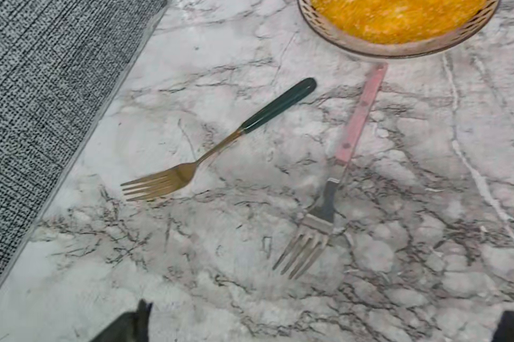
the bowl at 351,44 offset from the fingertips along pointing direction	11.0 inches
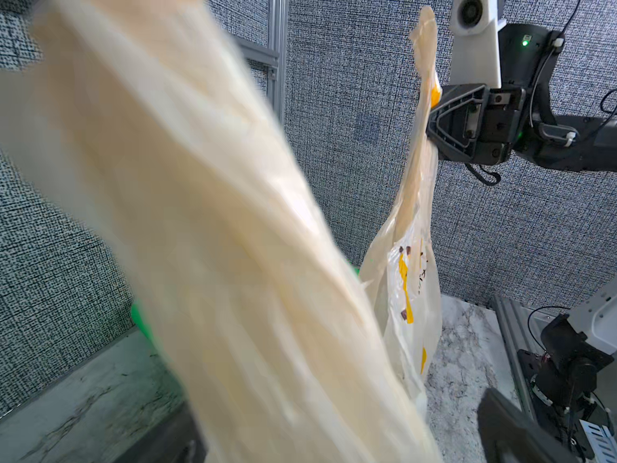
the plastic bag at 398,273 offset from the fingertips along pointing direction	4.7 inches
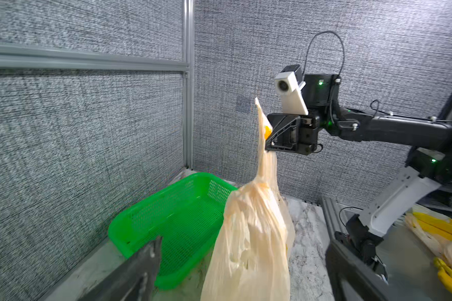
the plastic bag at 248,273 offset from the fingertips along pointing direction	2.4 inches
